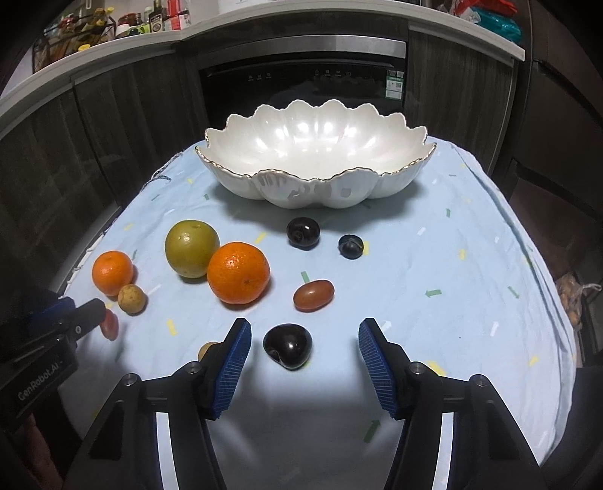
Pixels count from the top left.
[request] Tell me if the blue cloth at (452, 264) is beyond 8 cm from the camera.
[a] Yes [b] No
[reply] a
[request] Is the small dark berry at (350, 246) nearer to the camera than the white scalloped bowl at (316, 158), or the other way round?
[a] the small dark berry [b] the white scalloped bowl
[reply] a
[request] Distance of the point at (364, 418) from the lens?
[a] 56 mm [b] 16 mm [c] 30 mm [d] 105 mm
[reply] d
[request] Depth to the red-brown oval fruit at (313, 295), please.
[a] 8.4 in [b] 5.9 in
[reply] b
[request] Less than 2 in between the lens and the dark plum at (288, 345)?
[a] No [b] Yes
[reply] a
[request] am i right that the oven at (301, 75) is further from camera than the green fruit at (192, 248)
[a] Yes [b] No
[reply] a
